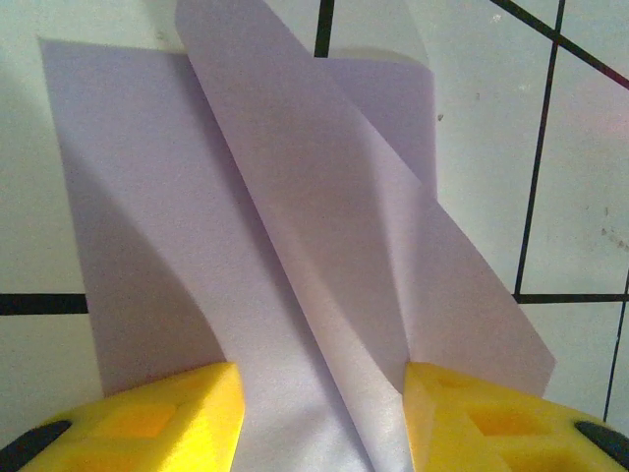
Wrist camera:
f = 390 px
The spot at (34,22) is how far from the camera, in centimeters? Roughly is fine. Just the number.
7

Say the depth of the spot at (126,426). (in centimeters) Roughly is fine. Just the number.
7

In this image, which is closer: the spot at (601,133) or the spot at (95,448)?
spot at (95,448)

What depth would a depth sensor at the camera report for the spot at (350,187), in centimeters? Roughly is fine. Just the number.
10

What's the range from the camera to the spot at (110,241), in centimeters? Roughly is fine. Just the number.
8

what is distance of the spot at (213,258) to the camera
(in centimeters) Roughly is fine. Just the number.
9

